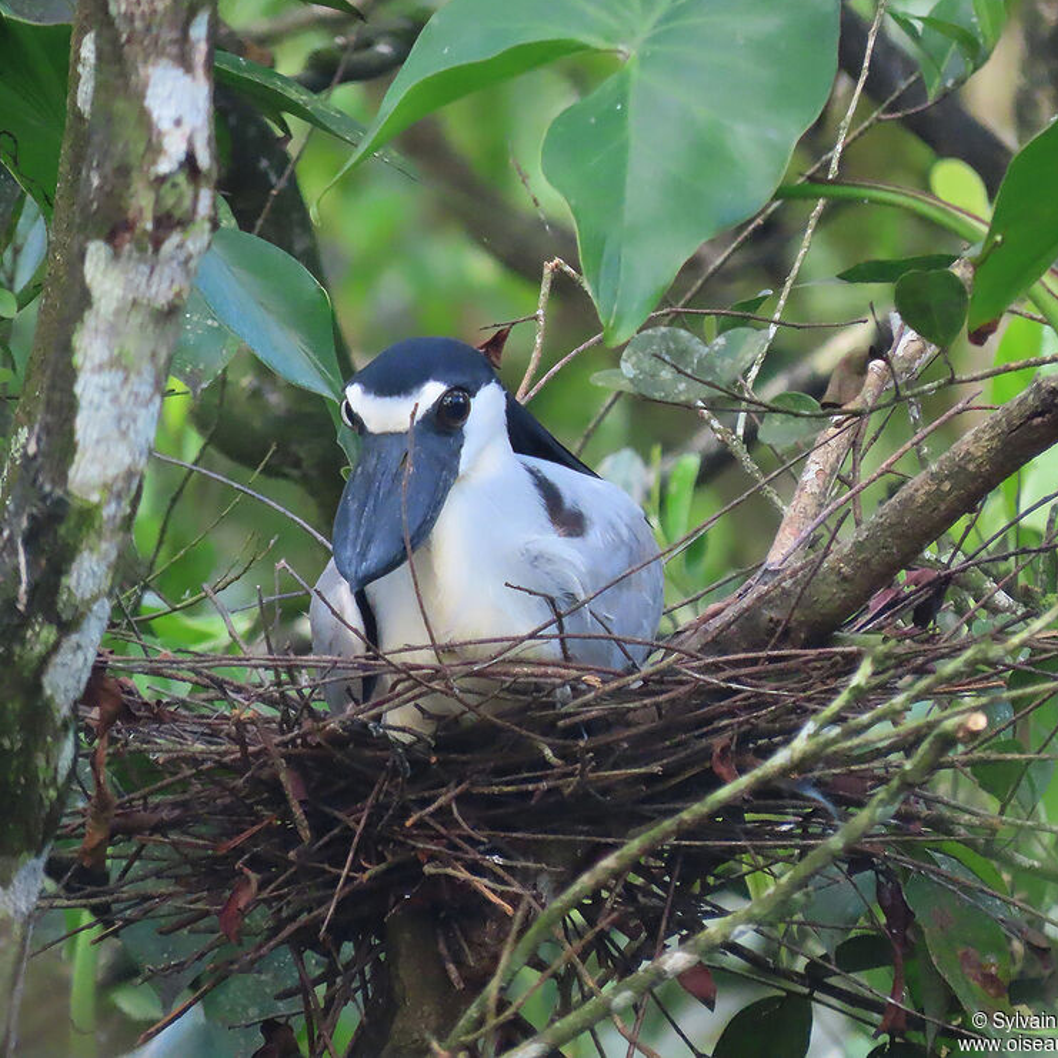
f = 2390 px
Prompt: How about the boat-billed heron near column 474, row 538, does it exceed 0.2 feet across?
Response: yes

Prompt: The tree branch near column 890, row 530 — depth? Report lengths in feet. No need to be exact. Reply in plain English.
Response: That's 4 feet.

